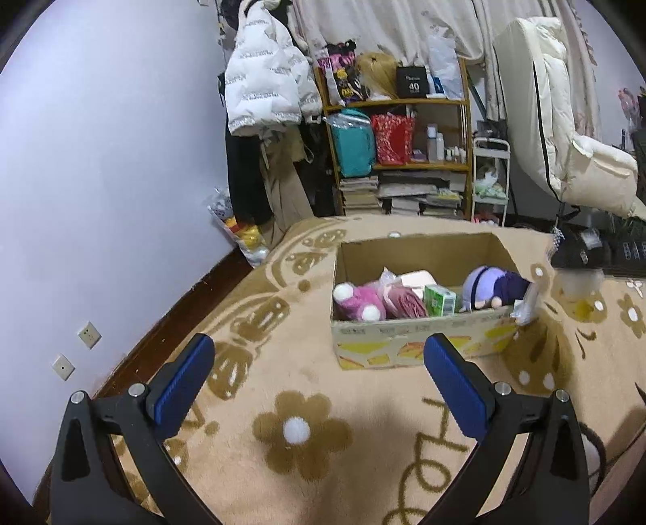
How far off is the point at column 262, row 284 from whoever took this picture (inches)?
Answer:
20.1 inches.
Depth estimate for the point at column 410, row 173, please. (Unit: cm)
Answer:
111.9 centimetres.
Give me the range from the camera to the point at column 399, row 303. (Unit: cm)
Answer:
24.2 centimetres.
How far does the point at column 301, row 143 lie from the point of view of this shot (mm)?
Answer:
1139 millimetres.
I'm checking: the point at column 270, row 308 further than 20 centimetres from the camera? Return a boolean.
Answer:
True
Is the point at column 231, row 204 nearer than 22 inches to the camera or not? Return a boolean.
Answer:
False
